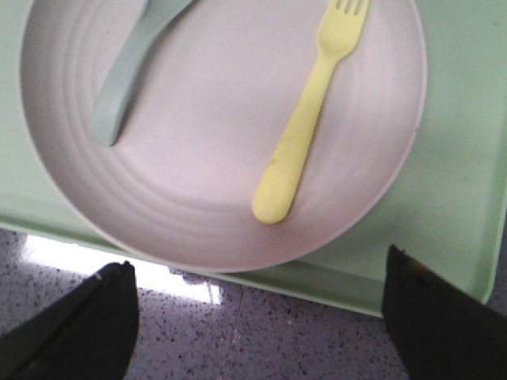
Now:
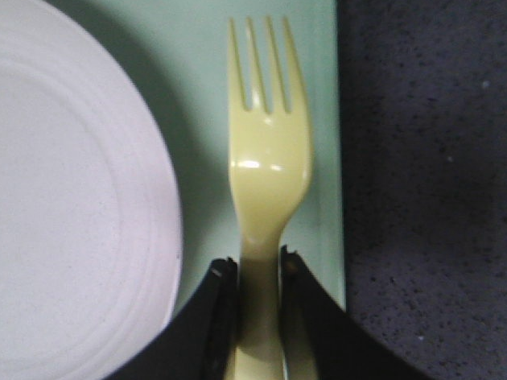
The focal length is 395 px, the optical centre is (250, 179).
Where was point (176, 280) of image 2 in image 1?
[408, 143]
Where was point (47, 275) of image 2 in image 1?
[269, 133]
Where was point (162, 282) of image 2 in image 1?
[381, 150]
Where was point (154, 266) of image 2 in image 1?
[370, 142]
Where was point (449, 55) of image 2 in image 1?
out of view
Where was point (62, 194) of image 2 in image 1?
[302, 75]
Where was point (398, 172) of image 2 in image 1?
out of view
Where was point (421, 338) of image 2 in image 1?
out of view
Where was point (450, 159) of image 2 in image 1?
out of view
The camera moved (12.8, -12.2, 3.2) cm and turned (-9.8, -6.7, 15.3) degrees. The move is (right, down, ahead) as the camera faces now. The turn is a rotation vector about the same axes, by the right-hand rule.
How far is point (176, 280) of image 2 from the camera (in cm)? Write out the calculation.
In image 1: (408, 143)
Lens distortion: small
Corrected for the turn = (408, 143) rotated by (9.8, 6.7, -15.3) degrees = (446, 18)
Shift in x = 446 − 176 = 270 px
Pixels from centre = 446 − 250 = 196 px
Depth = (focal length × move right − pixels from centre × move ahead) / shift = (395 × 12.8 − 196 × 3.2) / 270 = (5056 − 627.2) / 270 = 4428.8 / 270 = 16.4 cm
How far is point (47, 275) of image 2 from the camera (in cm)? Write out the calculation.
In image 1: (269, 133)
Lens distortion: small
Corrected for the turn = (269, 133) rotated by (9.8, 6.7, -15.3) degrees = (294, 52)
Shift in x = 294 − 47 = 247 px
Pixels from centre = 294 − 250 = 44 px
Depth = (focal length × move right − pixels from centre × move ahead) / shift = (395 × 12.8 − 44 × 3.2) / 247 = (5056 − 140.8) / 247 = 4915.2 / 247 = 19.9 cm
